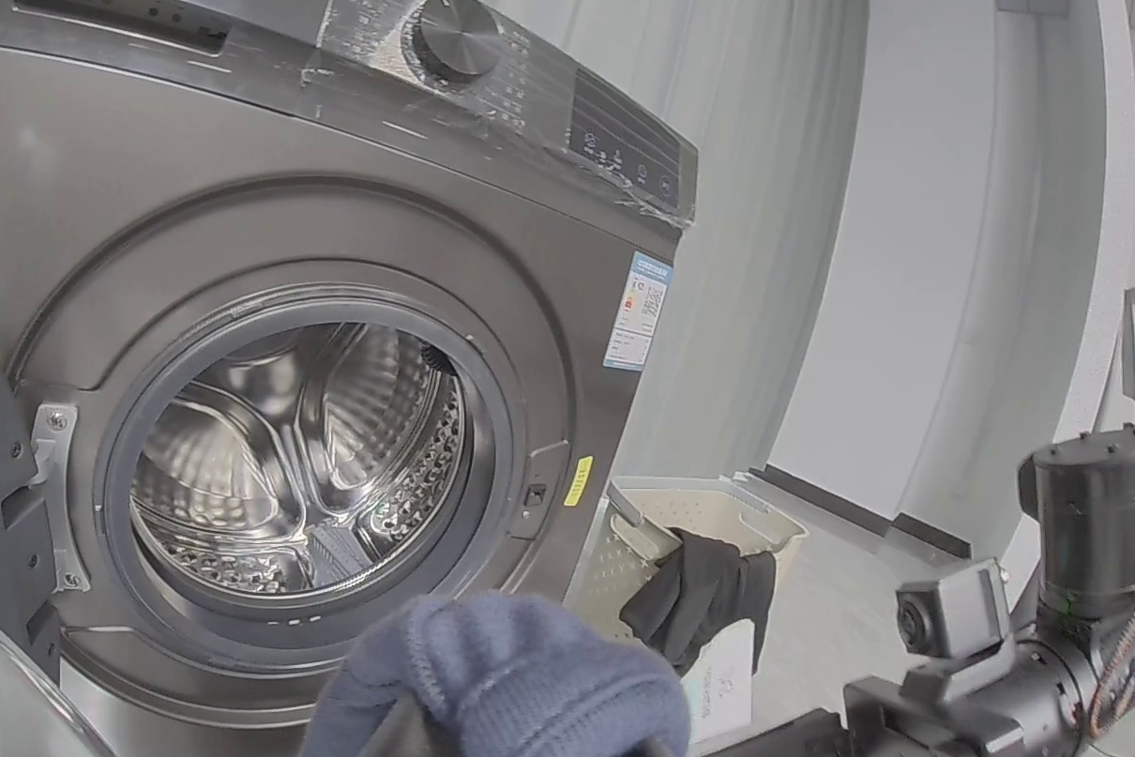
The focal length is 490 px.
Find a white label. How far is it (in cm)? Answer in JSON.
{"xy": [631, 336], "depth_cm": 47.1}
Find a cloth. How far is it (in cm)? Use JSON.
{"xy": [706, 586], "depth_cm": 65.5}
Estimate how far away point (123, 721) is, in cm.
26.2
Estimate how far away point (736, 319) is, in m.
1.721
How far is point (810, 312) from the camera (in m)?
2.120
